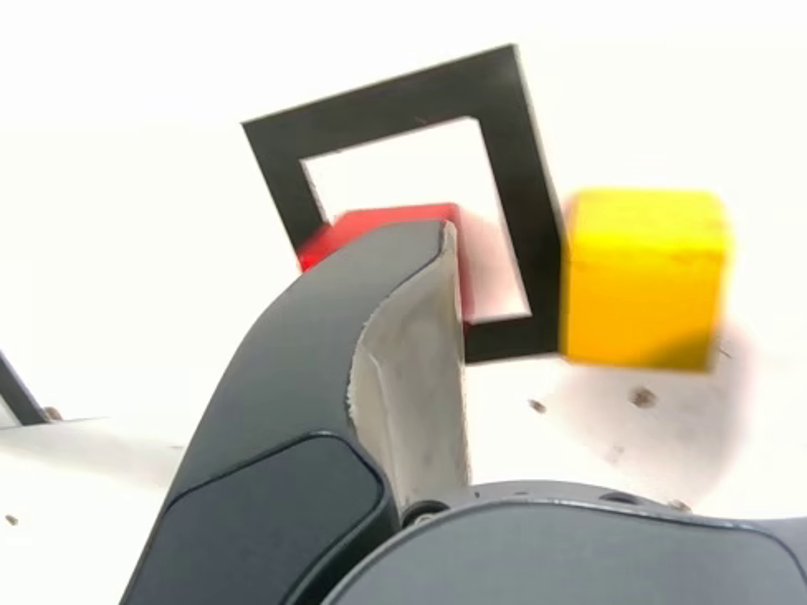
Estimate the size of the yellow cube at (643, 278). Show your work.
True size: about 5.2 cm
Edge pixels: (639, 365), (649, 190)
Size in the image = sqrt((649 - 639)^2 + (365 - 190)^2) = 175 px
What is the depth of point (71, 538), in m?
0.357
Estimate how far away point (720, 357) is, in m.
0.215
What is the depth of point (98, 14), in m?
0.211
